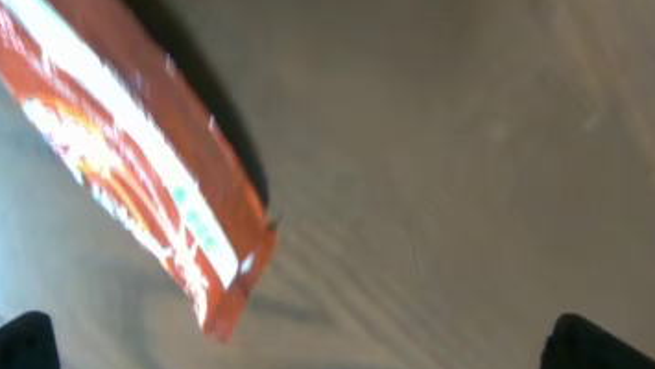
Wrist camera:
I'm checking: the spot at pixel (x=368, y=196) further than 38cm from the camera?
[A] No
[B] Yes
[A] No

Less than 17cm from the camera: is that where the spot at pixel (x=545, y=155) is?
[A] No
[B] Yes
[A] No

How far is the spot at pixel (x=545, y=229) from me, looking through this camera?
[A] 34.2cm
[B] 71.7cm
[A] 34.2cm

Depth reading at the spot at pixel (x=305, y=4)?
[A] 24.1cm
[B] 11.7cm
[A] 24.1cm

the depth at the spot at pixel (x=344, y=48)?
[A] 25.4cm
[B] 255.6cm
[C] 118.5cm
[D] 54.9cm
[A] 25.4cm

